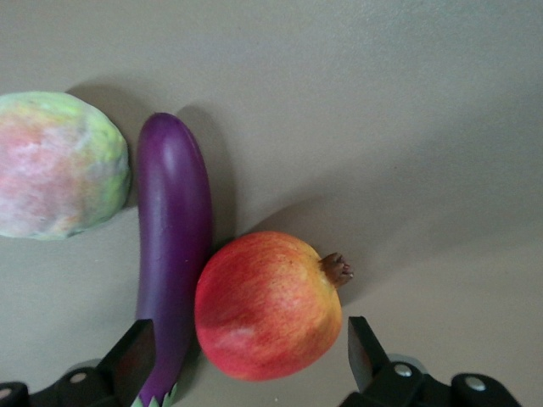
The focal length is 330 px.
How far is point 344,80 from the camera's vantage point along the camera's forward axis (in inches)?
6.78

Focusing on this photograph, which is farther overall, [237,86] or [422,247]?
[422,247]

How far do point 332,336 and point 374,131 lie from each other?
0.356 feet

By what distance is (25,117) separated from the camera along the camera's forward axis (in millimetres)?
134

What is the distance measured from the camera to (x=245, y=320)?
0.475 feet

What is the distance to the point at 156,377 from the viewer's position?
0.195m

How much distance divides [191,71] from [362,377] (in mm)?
167

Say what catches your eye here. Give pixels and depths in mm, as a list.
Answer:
- red pomegranate [266, 304]: 144 mm
- purple eggplant [174, 237]: 162 mm
- peach [60, 165]: 138 mm

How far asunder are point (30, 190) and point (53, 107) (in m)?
0.038

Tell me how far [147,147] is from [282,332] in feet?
0.345

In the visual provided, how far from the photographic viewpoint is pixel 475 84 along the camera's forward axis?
0.168 meters

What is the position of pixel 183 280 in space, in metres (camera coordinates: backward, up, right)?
(-0.171, -0.039, -0.047)

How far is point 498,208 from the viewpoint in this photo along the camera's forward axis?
187 millimetres

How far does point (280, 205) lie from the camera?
195mm

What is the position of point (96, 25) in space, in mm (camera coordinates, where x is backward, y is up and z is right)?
(-172, 95, -94)

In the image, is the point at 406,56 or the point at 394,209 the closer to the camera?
the point at 406,56

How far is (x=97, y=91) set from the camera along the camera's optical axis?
0.181 metres

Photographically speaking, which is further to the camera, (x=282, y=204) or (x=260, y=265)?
(x=282, y=204)
